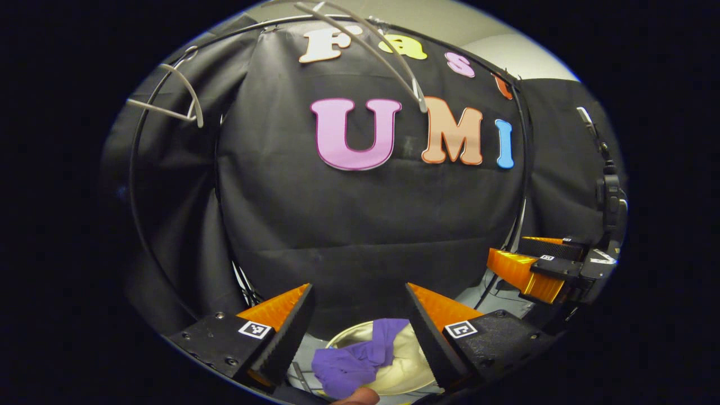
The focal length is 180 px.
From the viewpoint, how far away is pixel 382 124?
50.7cm

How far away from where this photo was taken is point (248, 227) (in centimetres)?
49.0

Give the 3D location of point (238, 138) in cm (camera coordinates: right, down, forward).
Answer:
(-37.3, -23.2, 42.7)

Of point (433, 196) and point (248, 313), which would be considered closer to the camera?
point (248, 313)

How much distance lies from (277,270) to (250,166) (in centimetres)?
40.8

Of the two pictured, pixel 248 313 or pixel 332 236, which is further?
pixel 332 236

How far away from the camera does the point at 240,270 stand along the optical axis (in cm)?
51.9

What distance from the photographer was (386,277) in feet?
2.055

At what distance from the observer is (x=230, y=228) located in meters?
0.473

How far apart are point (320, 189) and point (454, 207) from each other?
47.8cm

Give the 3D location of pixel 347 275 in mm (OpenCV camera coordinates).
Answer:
(-43, 302, 623)

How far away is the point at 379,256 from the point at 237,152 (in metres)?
0.626

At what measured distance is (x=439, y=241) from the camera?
0.609 meters

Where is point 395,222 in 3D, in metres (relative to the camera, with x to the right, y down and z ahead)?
(0.123, 0.068, 0.598)

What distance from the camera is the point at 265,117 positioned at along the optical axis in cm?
44.7

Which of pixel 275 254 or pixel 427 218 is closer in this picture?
pixel 275 254

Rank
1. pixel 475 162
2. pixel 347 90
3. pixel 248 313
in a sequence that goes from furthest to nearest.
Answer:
1. pixel 475 162
2. pixel 347 90
3. pixel 248 313

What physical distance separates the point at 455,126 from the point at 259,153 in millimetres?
662

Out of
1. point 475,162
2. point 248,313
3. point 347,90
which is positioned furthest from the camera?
point 475,162

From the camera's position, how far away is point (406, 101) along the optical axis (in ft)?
1.634

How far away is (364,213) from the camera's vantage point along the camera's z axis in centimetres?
56.9

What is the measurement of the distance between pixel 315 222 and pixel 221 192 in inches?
13.12

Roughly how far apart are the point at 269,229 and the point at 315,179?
0.232 m
